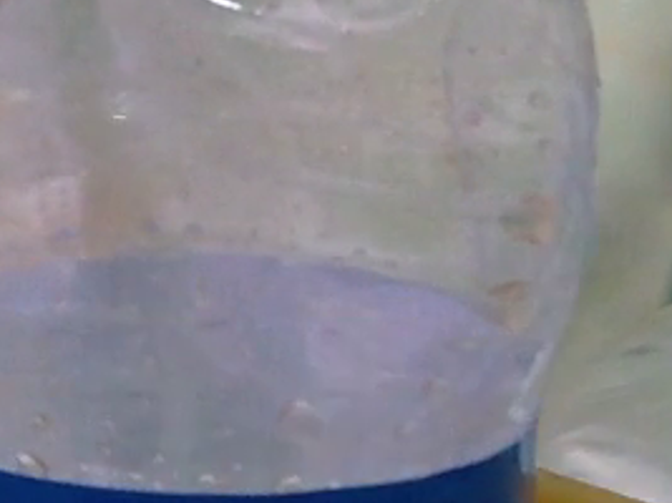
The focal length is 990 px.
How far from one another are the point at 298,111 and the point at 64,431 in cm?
2.3

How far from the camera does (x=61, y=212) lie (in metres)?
0.057

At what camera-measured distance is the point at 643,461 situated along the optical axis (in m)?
0.184

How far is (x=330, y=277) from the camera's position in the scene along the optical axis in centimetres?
5.9

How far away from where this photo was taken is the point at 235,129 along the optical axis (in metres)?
0.058

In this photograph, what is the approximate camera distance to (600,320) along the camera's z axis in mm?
222

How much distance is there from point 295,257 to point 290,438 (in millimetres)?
10

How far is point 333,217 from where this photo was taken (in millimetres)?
59

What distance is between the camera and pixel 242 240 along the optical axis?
0.190ft

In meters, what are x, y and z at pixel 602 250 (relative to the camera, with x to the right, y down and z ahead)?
(0.056, -0.001, 0.223)

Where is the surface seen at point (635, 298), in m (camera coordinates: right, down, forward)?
(0.063, 0.009, 0.225)

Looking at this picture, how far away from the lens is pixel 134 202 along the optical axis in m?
0.057
